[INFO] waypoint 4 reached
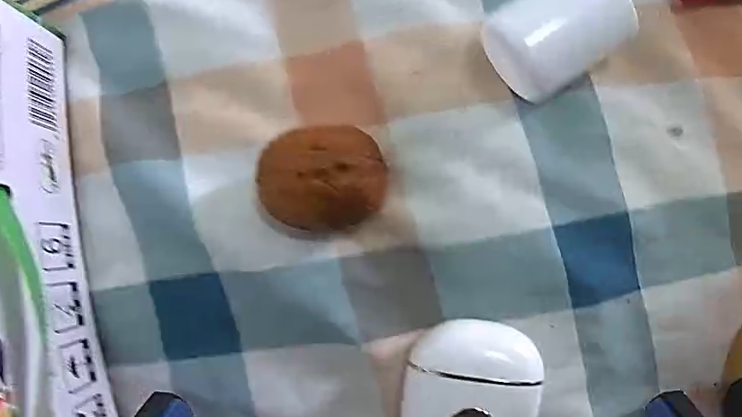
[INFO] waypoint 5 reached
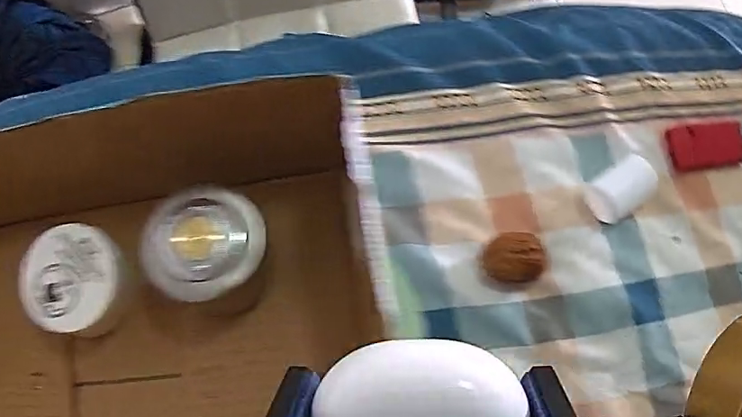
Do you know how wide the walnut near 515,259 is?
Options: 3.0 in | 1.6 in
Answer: 1.6 in
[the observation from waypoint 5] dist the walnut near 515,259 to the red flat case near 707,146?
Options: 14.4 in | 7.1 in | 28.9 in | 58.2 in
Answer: 7.1 in
